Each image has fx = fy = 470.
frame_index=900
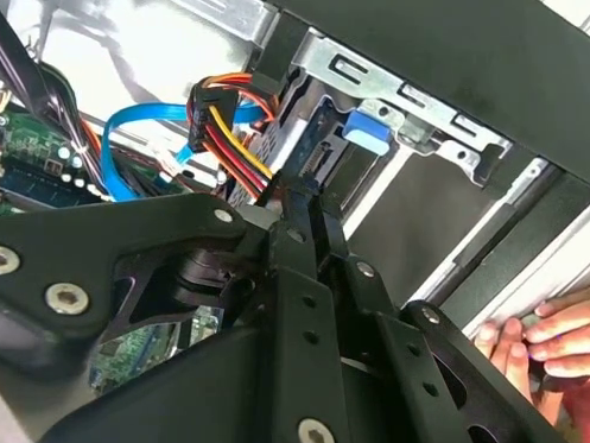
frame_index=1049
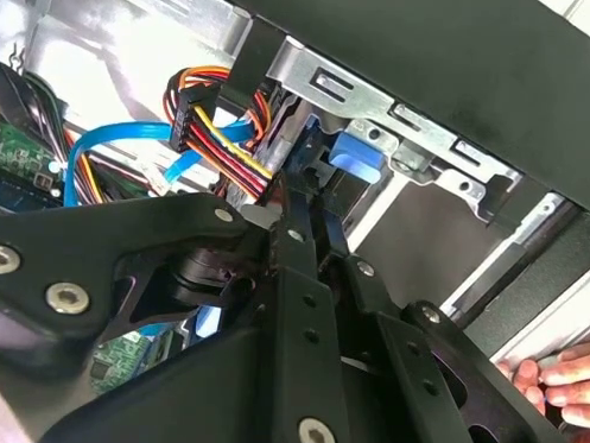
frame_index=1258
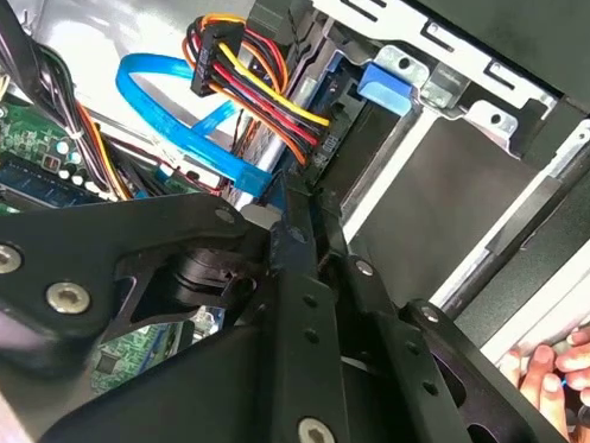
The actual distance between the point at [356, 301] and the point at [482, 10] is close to 3.3 inches.
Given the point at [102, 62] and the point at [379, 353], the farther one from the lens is the point at [102, 62].
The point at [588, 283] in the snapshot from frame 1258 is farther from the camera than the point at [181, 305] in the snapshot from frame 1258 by 10.9 inches.
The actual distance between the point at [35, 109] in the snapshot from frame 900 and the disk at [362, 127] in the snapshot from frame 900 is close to 5.8 inches.
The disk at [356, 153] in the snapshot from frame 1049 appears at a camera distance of 5.9 inches.
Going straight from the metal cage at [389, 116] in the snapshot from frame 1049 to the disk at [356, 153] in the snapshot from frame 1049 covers 0.7 inches.
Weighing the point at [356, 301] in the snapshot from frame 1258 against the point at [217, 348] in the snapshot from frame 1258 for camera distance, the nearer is the point at [217, 348] in the snapshot from frame 1258.
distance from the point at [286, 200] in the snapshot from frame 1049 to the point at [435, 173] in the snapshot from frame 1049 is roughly 2.0 inches
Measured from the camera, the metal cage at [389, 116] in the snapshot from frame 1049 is 5.3 inches away.
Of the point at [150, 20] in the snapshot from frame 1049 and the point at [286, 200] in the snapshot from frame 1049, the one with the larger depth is the point at [150, 20] in the snapshot from frame 1049.
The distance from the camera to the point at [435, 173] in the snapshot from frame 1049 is 6.2 inches.
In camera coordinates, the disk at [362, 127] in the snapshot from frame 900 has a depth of 6.7 inches.
